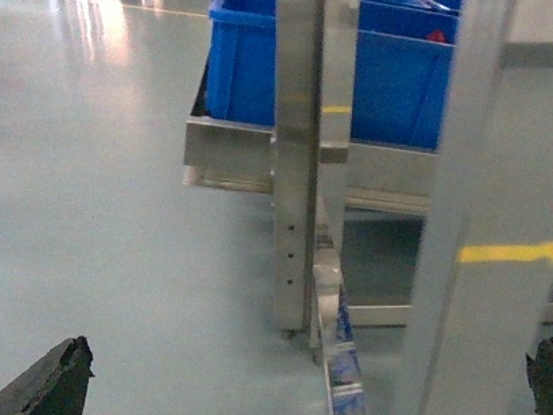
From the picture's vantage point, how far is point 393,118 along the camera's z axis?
845 millimetres

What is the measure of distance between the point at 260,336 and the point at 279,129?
1.243 ft

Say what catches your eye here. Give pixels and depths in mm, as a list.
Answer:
- rack [317, 96]: 704 mm

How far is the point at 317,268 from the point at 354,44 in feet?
1.004

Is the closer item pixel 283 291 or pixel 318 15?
pixel 318 15

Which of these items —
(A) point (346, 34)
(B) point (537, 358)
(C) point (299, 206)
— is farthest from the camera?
(C) point (299, 206)

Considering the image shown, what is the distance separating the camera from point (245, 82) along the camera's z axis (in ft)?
2.640

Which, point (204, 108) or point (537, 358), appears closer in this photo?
point (537, 358)

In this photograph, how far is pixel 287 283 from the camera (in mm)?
855

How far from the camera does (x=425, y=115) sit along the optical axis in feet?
2.771

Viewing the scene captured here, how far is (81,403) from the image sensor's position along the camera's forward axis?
3.84 inches

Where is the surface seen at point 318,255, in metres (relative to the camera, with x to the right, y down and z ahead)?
(0.059, 0.069, 0.769)

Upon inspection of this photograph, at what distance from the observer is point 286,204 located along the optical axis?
0.787 metres

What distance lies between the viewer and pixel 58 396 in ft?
0.286

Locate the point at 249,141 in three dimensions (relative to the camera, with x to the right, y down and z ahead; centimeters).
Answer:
(-4.1, -9.6, 79.9)

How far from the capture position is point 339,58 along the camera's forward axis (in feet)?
2.111

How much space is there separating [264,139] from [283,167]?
0.064 meters

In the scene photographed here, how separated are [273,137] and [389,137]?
0.194 m
